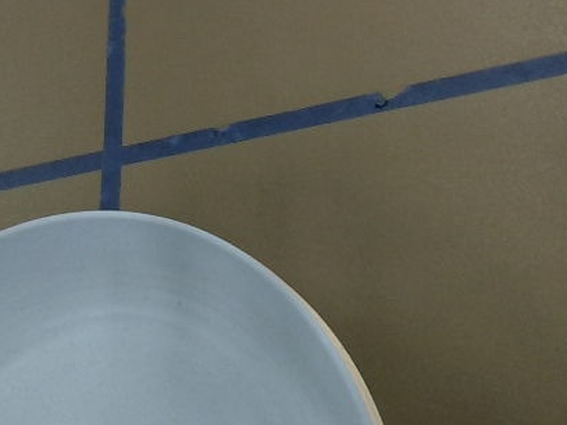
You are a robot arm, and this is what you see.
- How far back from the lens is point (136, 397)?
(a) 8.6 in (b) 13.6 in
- a
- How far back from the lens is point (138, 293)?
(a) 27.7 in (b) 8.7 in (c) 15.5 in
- b
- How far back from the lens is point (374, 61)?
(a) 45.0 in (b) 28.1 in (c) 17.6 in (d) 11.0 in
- d
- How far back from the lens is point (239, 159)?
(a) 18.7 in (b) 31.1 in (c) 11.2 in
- c
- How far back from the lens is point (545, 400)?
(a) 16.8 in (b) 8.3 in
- b
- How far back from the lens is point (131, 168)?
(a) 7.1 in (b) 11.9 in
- b
